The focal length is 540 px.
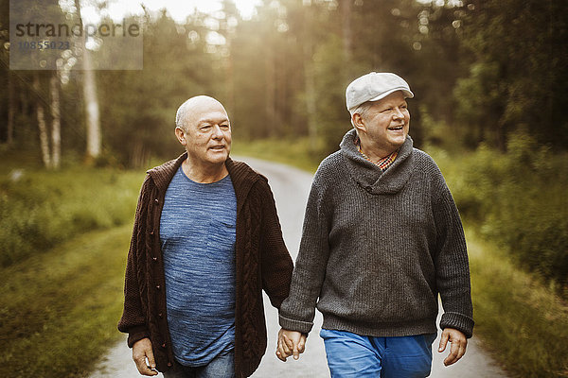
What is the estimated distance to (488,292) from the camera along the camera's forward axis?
6.34 metres

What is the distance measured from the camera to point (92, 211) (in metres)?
11.0

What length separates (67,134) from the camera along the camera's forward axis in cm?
1390

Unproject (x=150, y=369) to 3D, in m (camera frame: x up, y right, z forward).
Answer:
(-0.96, -0.71, 2.88)

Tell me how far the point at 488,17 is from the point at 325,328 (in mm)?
5280

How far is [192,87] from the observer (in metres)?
25.5

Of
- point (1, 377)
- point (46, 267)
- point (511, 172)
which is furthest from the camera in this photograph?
point (511, 172)

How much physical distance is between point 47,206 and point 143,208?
24.5 feet

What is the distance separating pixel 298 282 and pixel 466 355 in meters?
2.60

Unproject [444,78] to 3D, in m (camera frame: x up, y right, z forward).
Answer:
(4.89, 7.12, 24.05)

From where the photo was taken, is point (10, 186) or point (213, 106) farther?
point (10, 186)

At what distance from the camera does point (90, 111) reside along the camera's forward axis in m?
18.3

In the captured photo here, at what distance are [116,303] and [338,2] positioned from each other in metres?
22.5

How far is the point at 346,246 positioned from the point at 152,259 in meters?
1.00

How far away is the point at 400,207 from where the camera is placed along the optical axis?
8.88 ft

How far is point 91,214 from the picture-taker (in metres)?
10.9

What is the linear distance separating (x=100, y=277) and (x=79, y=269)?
470mm

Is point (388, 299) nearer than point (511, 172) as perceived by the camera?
Yes

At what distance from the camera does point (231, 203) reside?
2.85 m

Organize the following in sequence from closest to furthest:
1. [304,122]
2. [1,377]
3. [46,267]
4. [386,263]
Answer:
[386,263], [1,377], [46,267], [304,122]

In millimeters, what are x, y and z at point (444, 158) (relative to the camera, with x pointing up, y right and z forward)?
(829, 4323, 14602)

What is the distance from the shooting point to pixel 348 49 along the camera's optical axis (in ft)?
79.7

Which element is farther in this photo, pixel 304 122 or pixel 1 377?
pixel 304 122
